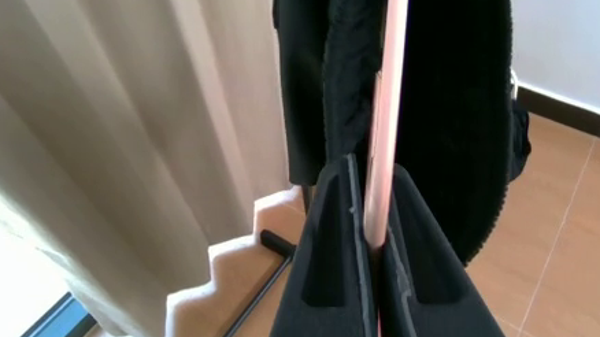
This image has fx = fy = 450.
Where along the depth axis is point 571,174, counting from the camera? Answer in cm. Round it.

136cm

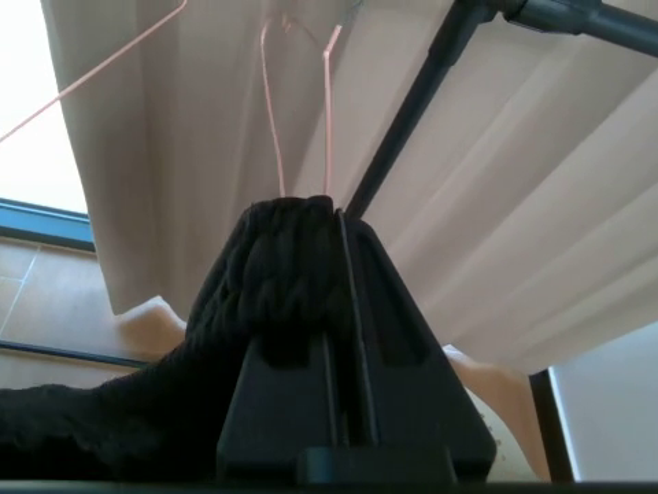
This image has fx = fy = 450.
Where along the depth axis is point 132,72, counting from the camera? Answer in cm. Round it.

66cm

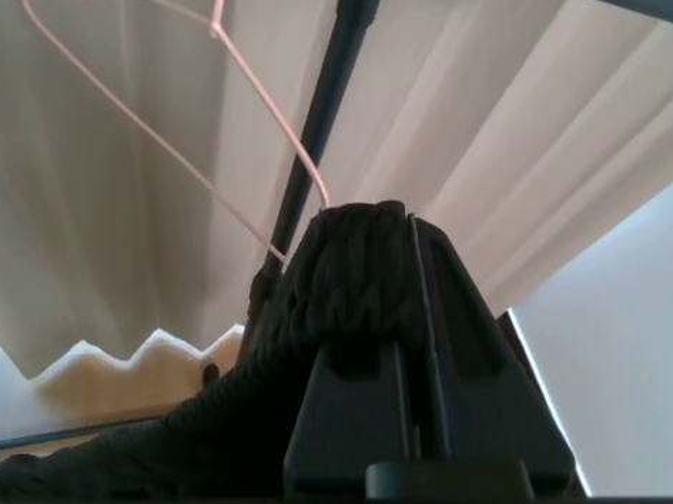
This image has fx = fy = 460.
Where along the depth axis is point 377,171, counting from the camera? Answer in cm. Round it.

73cm

